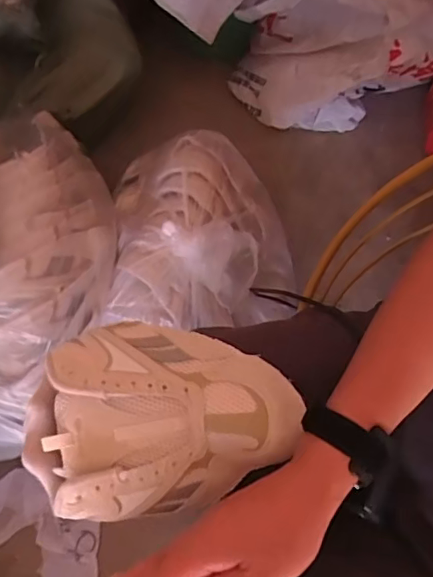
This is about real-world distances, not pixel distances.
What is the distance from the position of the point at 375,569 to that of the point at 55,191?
2.064 ft

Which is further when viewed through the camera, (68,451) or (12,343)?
(12,343)

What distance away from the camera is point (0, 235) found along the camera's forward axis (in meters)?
0.72

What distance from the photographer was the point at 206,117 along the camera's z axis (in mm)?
1198

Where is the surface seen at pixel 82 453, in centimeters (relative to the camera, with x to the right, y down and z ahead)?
(-10.2, 12.8, 41.1)

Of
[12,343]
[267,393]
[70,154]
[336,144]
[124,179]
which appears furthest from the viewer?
[336,144]

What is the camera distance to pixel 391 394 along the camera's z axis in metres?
0.35

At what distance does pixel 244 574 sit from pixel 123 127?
1.07 metres

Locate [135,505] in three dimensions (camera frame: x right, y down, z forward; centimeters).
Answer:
(-6.2, 16.9, 40.7)

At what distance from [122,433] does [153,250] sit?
0.38m

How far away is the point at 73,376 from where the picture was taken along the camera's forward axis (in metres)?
0.41

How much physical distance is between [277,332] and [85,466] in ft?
0.66

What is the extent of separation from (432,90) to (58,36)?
767 millimetres

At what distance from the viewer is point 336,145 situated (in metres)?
1.16

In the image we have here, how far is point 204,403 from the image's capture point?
16.05 inches

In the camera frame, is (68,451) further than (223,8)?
No

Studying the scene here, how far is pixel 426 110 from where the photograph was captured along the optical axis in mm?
1074

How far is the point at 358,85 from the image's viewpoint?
1.02 metres

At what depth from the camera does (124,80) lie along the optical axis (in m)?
1.13

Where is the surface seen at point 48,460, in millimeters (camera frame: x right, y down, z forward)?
(-133, 138, 427)

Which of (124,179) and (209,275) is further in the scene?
(124,179)

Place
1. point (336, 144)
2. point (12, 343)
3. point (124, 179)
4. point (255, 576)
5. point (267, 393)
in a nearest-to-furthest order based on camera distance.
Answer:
point (255, 576), point (267, 393), point (12, 343), point (124, 179), point (336, 144)

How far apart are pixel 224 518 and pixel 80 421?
140mm
